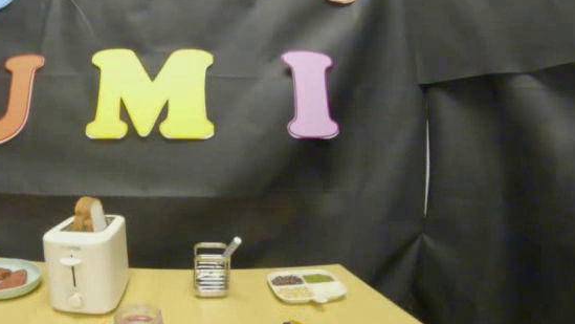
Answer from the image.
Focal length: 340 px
### Tell me the distance from the viewpoint to the point at (352,276). Measure in centimetres.
75.4 cm

### distance from camera to the point at (147,273)? Measure in centimetres.
67.8 cm

### Okay, the point at (354,105) versus the point at (128,189): which one's closer to the camera?
the point at (128,189)

### distance the point at (147,273) and the point at (479,246)
Measure in centimetres.
92.9 cm

### Which object lies further away from the lens, the point at (402,25) or the point at (479,246)?
the point at (402,25)

### What's the distance to the point at (399,122) from the camera position? Measure in centimetres.
107.9 cm

